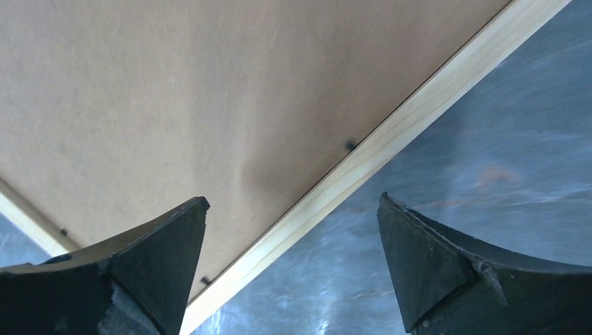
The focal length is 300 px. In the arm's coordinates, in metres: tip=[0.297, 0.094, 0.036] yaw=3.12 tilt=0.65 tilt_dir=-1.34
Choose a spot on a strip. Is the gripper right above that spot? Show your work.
Strip: at (525, 14)
Spot straight below the gripper: (301, 183)
Offset right in the image ≈ 0.101 m
Offset up in the image ≈ 0.086 m
Image right, in the arm's axes = (cos(yaw), sin(yaw)) = (cos(3.12), sin(3.12)) = (-1.000, 0.022)
Image up, in the arm's axes = (-sin(yaw), cos(yaw)) = (-0.022, -1.000)
Move = offset right × image right + offset up × image up = 0.101 × (-1.000, 0.022) + 0.086 × (-0.022, -1.000) = (-0.103, -0.084) m
New position = tip + move = (0.297, 0.094) + (-0.103, -0.084) = (0.194, 0.010) m
Length of the move = √((-0.103)² + (-0.084)²) = 0.133 m
Lined up (within 0.02 m)? 0.133 ≥ 0.02, so no
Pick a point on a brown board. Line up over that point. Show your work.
Brown board: at (175, 100)
Spot straight below the gripper: (301, 183)
Offset right in the image ≈ -0.072 m
Offset up in the image ≈ 0.048 m
Image right, in the arm's axes = (cos(yaw), sin(yaw)) = (cos(3.12), sin(3.12)) = (-1.000, 0.022)
Image up, in the arm's axes = (-sin(yaw), cos(yaw)) = (-0.022, -1.000)
Move = offset right × image right + offset up × image up = -0.072 × (-1.000, 0.022) + 0.048 × (-0.022, -1.000) = (0.071, -0.050) m
New position = tip + move = (0.297, 0.094) + (0.071, -0.050) = (0.368, 0.044) m
Length of the move = √(0.071² + (-0.050)²) = 0.087 m
Already lined up (within 0.02 m)? 0.087 ≥ 0.02, so no
